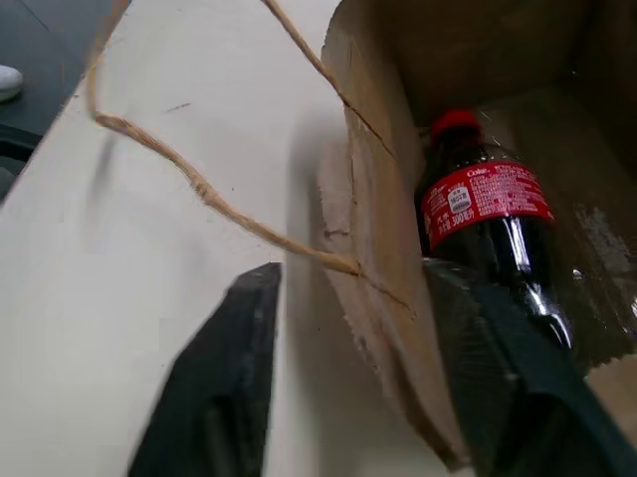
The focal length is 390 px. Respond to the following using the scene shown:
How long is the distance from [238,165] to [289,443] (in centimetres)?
12.9

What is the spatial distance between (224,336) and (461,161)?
0.160 metres

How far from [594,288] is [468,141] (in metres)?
0.094

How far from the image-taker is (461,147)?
20.0cm

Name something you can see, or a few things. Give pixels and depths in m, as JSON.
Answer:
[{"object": "cola bottle", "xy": [485, 214], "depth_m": 0.169}]

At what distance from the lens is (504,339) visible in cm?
6.6

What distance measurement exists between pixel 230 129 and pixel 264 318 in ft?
0.516

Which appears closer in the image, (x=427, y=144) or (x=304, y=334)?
(x=304, y=334)

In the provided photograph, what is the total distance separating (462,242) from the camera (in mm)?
171

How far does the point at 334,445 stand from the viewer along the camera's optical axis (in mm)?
146

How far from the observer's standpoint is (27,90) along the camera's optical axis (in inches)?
38.53

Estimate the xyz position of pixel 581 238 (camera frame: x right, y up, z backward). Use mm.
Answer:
(135, 1, -197)

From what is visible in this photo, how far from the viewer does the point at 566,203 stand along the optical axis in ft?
0.683

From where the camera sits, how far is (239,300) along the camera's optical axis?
0.078m

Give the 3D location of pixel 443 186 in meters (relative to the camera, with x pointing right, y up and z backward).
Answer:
(0.061, 0.026, -0.188)

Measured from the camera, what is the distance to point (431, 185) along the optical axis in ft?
0.645

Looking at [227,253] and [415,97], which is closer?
[227,253]
